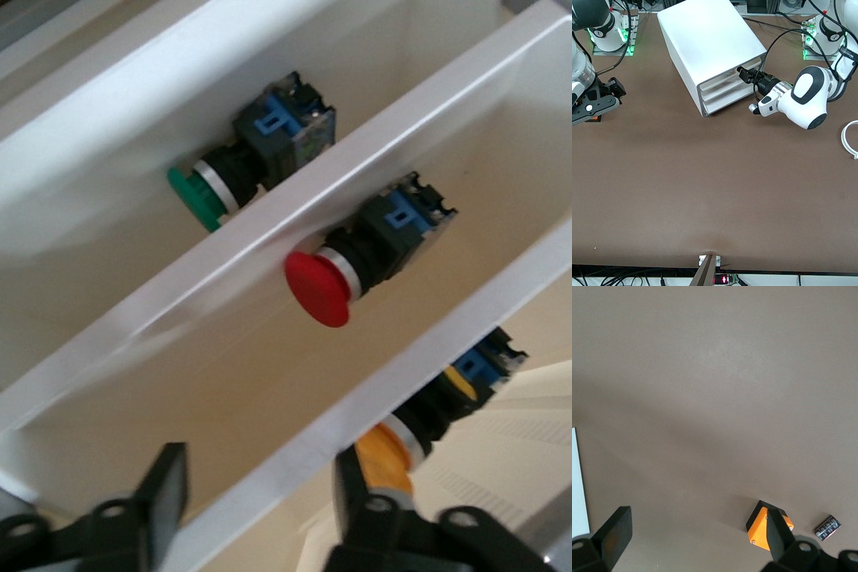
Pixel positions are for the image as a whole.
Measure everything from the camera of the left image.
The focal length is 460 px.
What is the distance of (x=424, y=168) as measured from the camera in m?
0.215

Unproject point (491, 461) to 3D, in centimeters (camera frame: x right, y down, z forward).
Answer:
(9.9, 8.5, 22.0)

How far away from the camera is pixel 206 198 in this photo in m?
0.206

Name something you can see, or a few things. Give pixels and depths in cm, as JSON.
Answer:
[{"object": "green button", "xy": [200, 197], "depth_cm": 20.5}, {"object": "red button", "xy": [319, 287], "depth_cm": 19.0}, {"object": "orange button", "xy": [405, 443], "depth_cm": 15.5}]

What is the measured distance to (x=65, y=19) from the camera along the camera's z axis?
0.202 metres

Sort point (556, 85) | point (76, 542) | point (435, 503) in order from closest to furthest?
point (76, 542) < point (556, 85) < point (435, 503)

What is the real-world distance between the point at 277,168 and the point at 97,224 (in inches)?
3.35

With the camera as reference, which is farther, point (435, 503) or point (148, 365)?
point (435, 503)

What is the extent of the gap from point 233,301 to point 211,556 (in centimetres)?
9.7

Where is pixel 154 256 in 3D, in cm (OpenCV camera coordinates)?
(-7.1, -1.6, 25.0)

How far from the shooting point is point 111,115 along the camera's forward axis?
6.62 inches

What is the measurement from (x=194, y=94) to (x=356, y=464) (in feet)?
0.486

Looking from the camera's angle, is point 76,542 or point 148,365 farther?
point 148,365

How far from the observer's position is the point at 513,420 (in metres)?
0.256

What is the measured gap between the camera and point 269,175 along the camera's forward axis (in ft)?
0.686

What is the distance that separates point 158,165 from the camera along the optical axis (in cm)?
20.2

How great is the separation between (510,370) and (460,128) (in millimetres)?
105

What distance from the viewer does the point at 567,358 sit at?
0.304m
